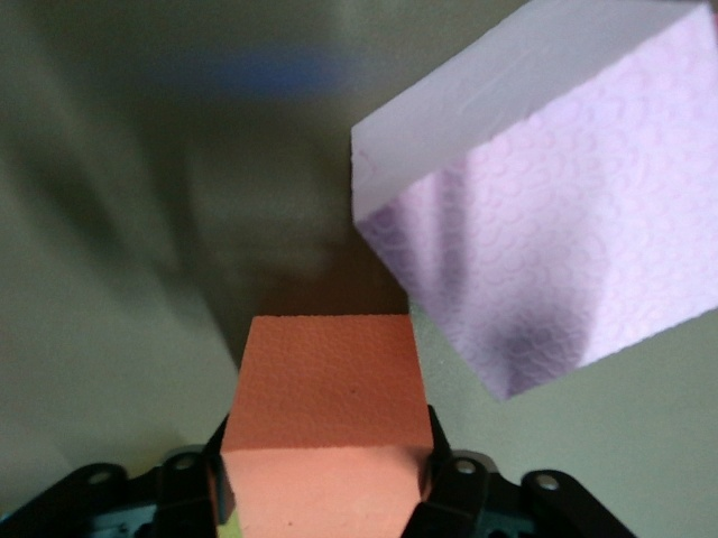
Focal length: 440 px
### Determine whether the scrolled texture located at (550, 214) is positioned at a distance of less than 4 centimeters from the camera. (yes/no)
no

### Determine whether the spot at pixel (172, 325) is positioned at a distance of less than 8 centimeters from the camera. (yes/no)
no

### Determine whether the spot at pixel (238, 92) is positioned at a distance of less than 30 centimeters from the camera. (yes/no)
yes

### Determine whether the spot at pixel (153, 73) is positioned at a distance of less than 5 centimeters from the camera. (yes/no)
no

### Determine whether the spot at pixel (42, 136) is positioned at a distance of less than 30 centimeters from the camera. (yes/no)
yes

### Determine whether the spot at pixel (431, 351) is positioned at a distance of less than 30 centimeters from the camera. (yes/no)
yes

